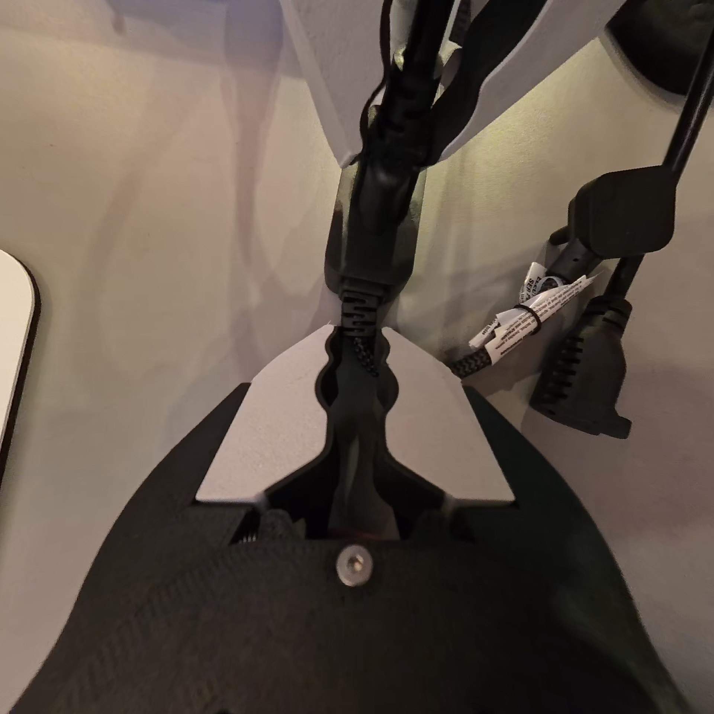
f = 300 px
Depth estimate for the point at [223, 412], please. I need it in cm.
8.3 cm

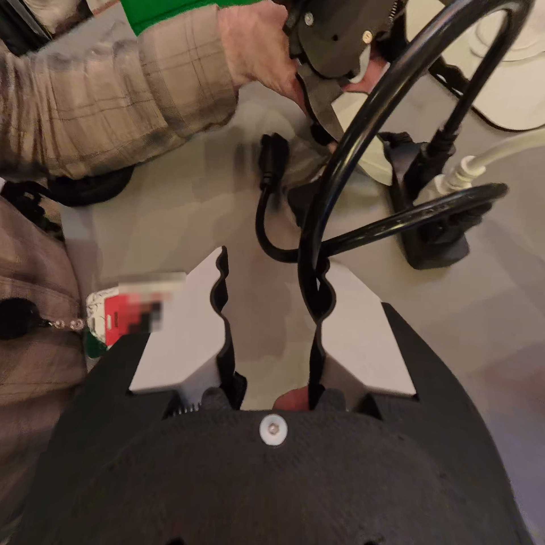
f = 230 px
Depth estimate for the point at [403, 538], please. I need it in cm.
3.7 cm

